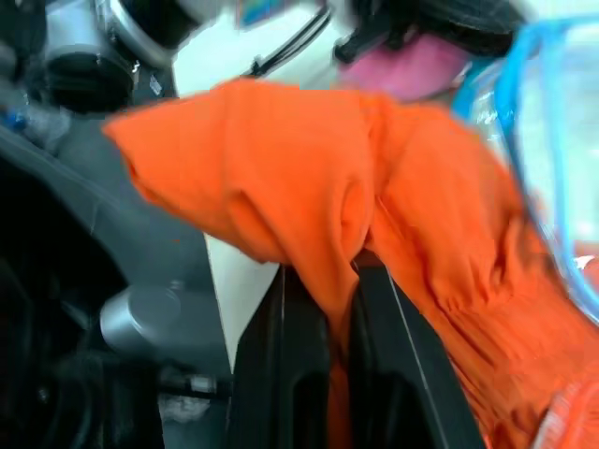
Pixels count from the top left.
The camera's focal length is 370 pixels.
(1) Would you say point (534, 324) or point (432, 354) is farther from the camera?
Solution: Point (534, 324)
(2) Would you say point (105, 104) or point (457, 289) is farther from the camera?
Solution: Point (105, 104)
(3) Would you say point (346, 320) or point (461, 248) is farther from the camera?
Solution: Point (461, 248)
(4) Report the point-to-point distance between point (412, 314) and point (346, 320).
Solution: 1.2 cm
